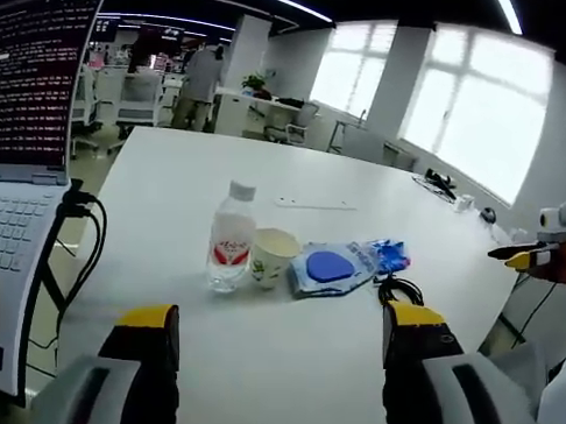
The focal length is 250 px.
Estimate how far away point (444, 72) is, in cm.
225.9
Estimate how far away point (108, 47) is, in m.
2.16
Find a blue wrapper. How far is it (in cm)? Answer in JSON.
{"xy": [390, 255], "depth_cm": 56.1}
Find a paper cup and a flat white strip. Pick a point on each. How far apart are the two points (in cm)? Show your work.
Paper cup: at (274, 255), depth ≈ 34.1 cm
Flat white strip: at (315, 203), depth ≈ 73.2 cm
Offset in the image plane ≈ 13.0 cm
Depth offset = 73.2 - 34.1 = 39.1 cm
Total distance = √(offset in the image plane² + depth offset²) = √(13.0² + 39.1²) = 41.2 cm
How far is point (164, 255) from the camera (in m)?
0.38
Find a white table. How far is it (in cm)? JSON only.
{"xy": [252, 155], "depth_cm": 95.2}
